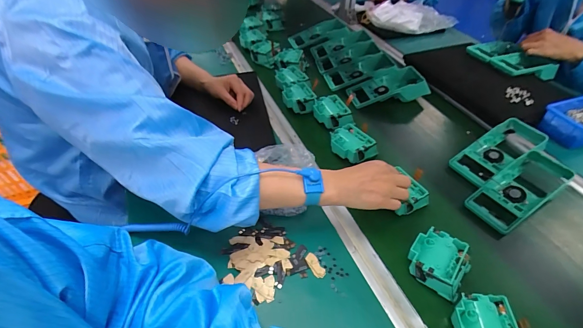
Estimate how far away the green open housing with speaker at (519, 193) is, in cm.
53.5
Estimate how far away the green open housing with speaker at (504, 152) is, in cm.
60.5
